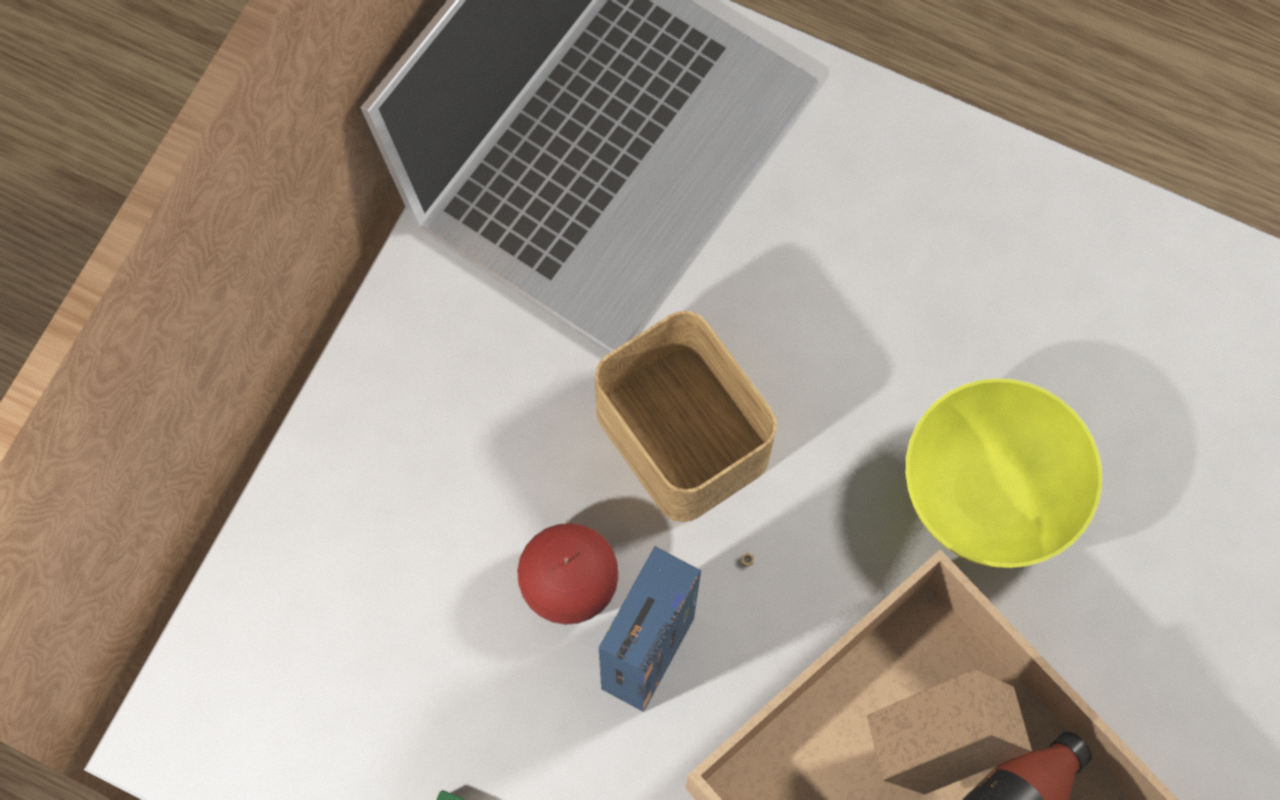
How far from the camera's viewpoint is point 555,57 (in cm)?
177.0

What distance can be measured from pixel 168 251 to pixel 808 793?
25.26 inches

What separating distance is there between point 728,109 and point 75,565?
0.677 metres

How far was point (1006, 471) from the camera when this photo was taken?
1664 millimetres

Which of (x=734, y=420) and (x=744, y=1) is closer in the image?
(x=734, y=420)

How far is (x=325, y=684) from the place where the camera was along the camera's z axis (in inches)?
63.40

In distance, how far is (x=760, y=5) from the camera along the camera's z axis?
2.561 m

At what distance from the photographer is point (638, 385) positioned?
1687 mm

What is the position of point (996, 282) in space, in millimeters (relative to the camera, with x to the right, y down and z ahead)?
(300, -99, 1721)

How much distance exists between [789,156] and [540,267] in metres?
0.238

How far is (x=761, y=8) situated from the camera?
2.559 meters

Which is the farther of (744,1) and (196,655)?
(744,1)

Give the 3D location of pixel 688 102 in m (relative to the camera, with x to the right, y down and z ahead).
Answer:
(0.042, -0.256, 1.758)

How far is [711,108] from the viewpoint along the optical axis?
69.14 inches

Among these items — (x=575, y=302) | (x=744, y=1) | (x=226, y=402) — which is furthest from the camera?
(x=744, y=1)

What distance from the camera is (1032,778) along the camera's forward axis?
4.914 feet

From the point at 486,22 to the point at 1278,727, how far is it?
0.838m
